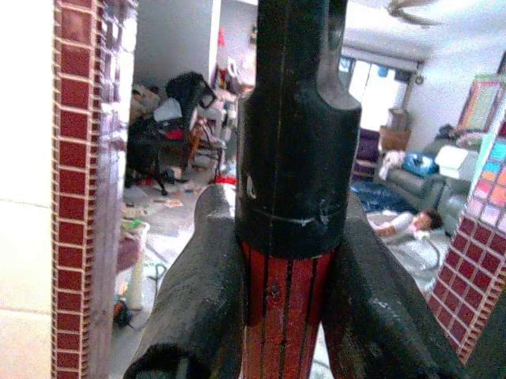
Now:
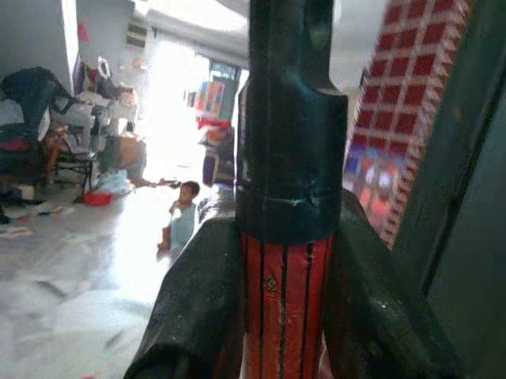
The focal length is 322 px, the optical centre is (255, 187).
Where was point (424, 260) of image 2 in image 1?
out of view
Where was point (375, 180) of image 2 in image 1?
out of view
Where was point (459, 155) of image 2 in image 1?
out of view
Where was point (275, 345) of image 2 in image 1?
on the gripper
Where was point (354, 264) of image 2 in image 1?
on the gripper
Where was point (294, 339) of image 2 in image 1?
on the gripper
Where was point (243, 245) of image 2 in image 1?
on the gripper
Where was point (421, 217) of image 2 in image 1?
out of view
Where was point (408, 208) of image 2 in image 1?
out of view
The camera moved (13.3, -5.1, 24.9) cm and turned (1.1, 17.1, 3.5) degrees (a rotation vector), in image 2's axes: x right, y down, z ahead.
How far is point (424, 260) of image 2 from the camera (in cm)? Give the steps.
Match in image 1: out of view, so can't triangulate
Depth ~ 61.3 cm
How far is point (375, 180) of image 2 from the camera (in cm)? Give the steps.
Match in image 1: out of view, so can't triangulate
Depth ~ 61.3 cm
